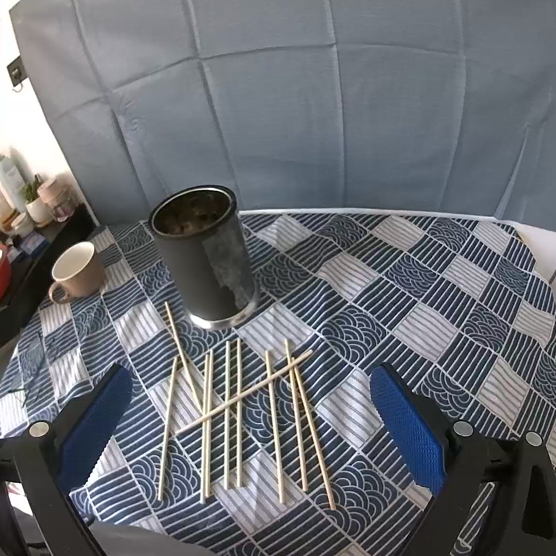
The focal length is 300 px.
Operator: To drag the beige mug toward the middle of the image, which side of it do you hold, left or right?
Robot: Right.
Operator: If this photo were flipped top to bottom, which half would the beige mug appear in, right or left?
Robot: Left.
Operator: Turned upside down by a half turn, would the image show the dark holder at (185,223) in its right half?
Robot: Yes.
